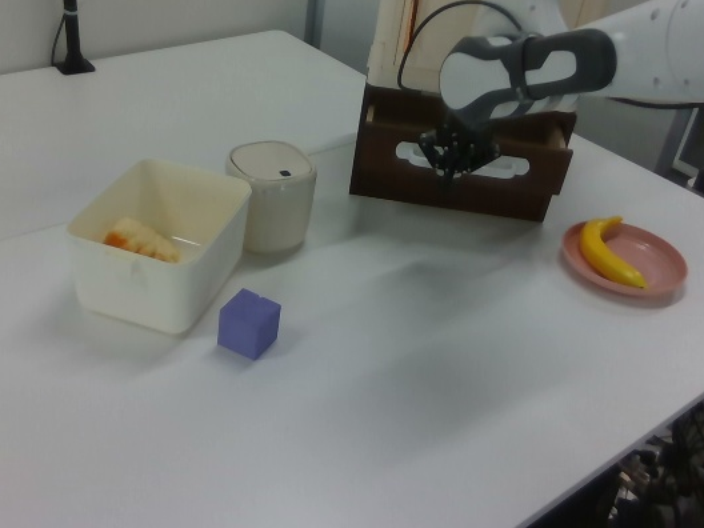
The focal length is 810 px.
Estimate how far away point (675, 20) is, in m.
0.730
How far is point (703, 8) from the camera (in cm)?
70.6
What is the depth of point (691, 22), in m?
0.713
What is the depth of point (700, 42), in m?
0.703
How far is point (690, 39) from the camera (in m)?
0.713
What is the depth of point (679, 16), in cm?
72.7
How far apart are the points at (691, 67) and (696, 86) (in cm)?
2.0
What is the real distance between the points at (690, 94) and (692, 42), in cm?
5.5
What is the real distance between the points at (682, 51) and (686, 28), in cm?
2.0
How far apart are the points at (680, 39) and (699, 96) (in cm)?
5.9
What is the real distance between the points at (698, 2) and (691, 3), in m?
0.007
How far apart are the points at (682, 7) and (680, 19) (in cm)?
1.4
